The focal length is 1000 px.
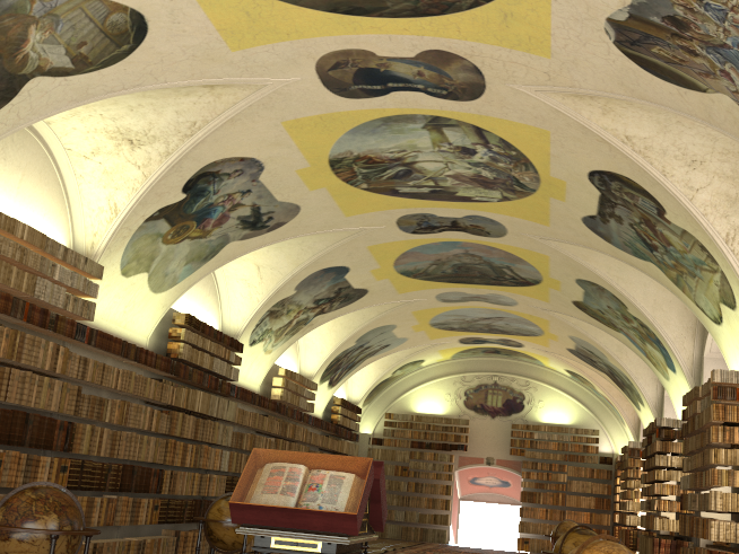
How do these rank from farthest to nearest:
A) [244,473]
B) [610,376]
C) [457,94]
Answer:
1. [610,376]
2. [457,94]
3. [244,473]

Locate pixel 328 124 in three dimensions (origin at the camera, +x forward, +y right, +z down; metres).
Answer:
(16.19, -0.66, -2.47)

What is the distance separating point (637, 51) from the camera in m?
11.3

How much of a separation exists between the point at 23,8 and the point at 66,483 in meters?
7.67

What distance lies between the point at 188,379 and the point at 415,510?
2136cm

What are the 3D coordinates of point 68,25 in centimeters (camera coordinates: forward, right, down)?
(1179, -352, -295)

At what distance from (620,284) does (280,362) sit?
11.5 meters

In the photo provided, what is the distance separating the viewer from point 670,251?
16.9 m

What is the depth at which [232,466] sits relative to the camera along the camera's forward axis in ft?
77.7

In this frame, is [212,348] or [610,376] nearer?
[212,348]

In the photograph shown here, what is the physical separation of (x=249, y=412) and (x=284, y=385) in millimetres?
3103

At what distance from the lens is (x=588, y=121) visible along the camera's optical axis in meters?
14.1

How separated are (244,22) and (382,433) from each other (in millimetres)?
29772

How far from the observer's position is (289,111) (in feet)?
50.9

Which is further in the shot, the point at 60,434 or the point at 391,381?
the point at 391,381

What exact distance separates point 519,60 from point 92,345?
819 cm

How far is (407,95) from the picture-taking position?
15030 millimetres

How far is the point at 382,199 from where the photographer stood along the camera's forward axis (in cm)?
2013

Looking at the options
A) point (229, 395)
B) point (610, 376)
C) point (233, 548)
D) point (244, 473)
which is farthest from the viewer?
point (610, 376)

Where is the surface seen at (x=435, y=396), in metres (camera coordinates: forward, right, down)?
(40.78, 2.69, 4.86)

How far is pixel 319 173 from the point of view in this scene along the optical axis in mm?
18270

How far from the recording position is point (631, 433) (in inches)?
1486

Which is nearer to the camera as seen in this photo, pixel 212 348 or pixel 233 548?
pixel 233 548
